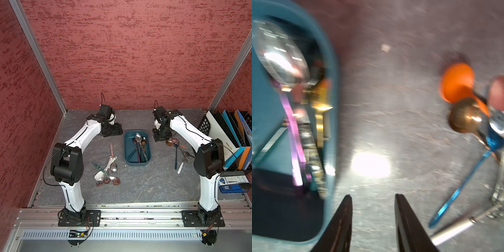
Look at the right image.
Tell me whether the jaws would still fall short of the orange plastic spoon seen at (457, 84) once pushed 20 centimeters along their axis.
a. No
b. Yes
a

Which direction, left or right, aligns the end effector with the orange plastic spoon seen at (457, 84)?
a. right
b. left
a

